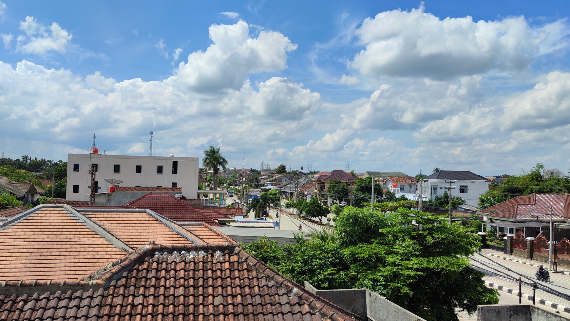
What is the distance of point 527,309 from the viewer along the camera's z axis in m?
11.3

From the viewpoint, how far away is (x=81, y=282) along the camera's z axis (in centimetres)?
663

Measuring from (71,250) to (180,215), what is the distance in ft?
43.7

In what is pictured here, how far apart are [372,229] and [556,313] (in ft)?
26.4

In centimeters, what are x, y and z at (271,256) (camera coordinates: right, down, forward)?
(-59, 413, 1653)

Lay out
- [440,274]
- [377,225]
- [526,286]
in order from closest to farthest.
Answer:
1. [440,274]
2. [377,225]
3. [526,286]

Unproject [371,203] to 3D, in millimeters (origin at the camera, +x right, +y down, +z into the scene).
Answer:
(5667, 2775, 24938)

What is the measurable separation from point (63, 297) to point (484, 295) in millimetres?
14186

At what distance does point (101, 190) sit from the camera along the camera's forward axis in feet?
155

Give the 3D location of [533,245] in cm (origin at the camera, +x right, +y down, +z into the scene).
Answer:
(2291, 787, 3534)

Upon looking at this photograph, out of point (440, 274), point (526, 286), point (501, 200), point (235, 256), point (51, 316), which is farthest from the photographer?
point (501, 200)

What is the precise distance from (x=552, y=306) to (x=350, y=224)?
1285cm

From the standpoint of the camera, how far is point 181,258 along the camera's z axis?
7594 millimetres

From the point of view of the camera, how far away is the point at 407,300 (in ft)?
47.0

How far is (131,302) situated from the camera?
6309 mm

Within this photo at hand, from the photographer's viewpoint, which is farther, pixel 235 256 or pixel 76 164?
pixel 76 164

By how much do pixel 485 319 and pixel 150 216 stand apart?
36.6ft

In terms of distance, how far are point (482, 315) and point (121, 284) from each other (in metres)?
9.54

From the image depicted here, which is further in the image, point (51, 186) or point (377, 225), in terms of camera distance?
point (51, 186)

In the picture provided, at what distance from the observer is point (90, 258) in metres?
9.69

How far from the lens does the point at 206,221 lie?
23391 mm

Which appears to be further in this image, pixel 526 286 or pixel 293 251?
pixel 526 286

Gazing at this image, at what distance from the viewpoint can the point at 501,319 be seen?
35.9 feet
